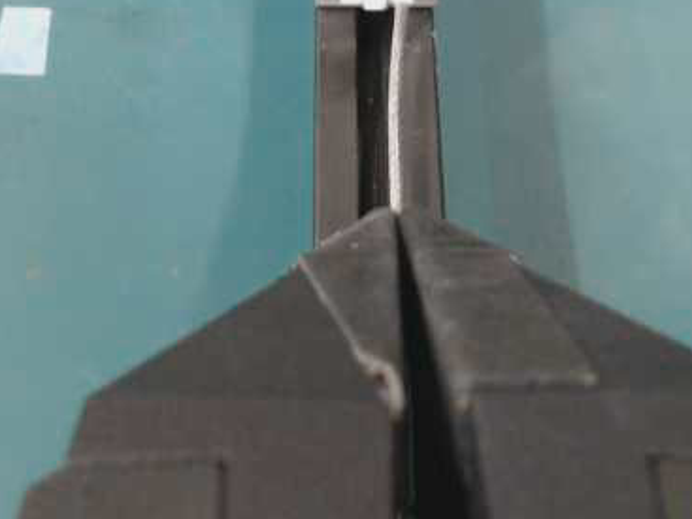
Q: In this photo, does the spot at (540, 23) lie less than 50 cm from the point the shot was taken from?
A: yes
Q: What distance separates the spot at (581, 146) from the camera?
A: ~23.8 cm
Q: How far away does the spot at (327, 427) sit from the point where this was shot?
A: ~7.9 cm
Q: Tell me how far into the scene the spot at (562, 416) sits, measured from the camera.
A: ~8.2 cm
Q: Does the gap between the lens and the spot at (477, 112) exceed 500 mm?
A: no
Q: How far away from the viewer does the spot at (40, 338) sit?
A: ~21.2 cm
